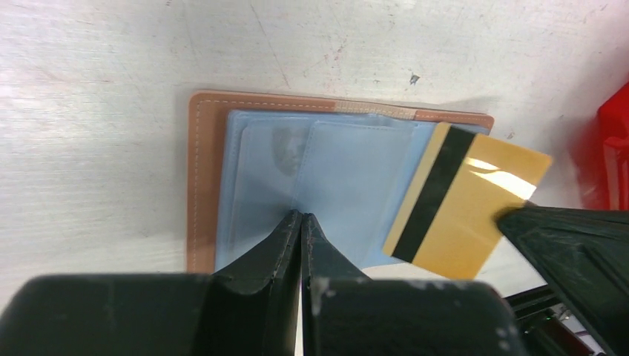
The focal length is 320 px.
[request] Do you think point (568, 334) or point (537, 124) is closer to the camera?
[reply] point (537, 124)
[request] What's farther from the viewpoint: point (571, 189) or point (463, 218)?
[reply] point (571, 189)
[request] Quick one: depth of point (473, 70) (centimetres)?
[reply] 16
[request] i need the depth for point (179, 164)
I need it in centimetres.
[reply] 13
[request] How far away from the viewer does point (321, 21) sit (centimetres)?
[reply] 12
